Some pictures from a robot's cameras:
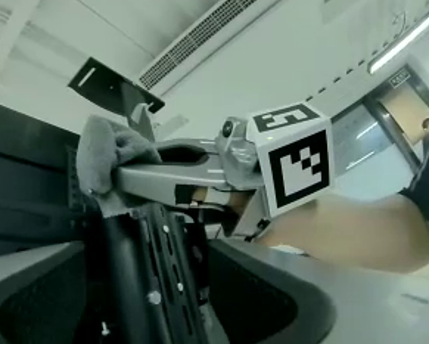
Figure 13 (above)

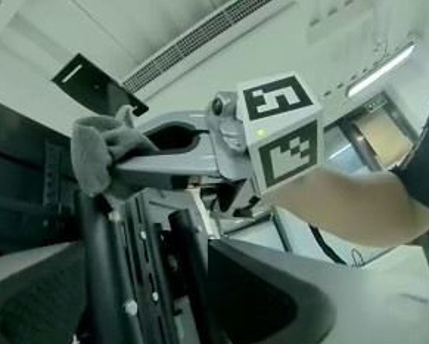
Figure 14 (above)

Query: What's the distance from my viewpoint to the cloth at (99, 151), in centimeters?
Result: Around 17 centimeters
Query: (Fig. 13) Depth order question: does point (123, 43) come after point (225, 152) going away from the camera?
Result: Yes
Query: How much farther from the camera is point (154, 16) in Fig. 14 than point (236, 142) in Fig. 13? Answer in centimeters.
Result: 108 centimeters
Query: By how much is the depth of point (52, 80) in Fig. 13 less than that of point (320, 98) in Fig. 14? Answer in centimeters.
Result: 212 centimeters
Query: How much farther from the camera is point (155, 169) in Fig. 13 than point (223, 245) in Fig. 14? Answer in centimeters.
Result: 10 centimeters
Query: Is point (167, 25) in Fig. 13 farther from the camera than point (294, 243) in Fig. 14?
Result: No
